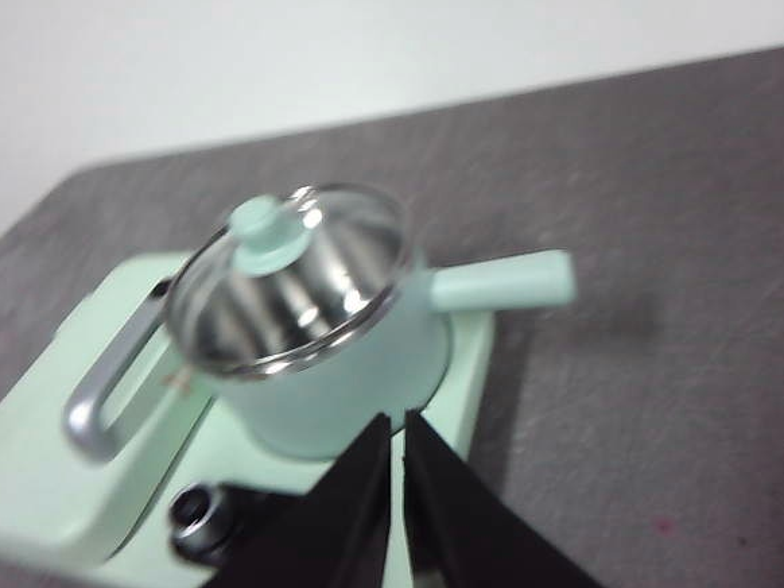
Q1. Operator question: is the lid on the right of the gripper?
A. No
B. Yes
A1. A. No

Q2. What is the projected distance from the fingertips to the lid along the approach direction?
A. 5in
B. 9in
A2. B. 9in

